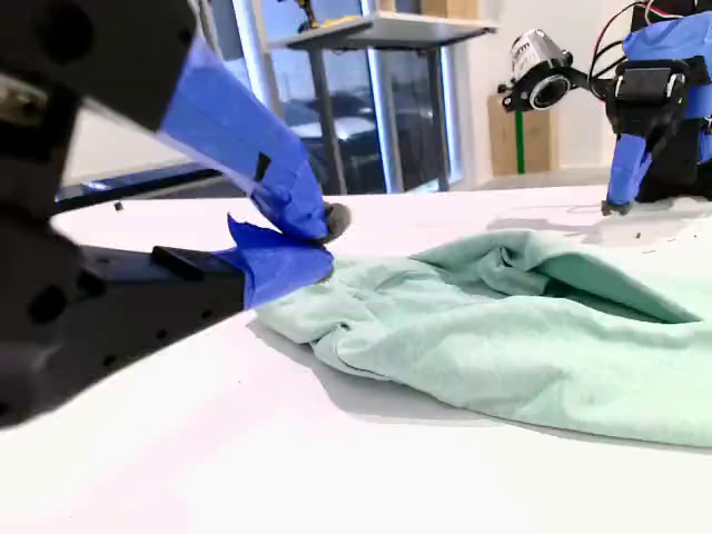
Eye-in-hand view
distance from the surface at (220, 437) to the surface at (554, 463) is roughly 4.6 inches
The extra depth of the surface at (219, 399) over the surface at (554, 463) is 2.4 inches.
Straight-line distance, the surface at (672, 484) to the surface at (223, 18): 102.1 inches.
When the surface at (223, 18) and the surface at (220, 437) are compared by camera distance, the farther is the surface at (223, 18).
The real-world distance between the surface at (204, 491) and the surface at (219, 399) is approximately 2.2 inches.
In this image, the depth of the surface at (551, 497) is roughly 5.3 inches.
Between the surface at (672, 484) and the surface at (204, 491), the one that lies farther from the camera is the surface at (204, 491).
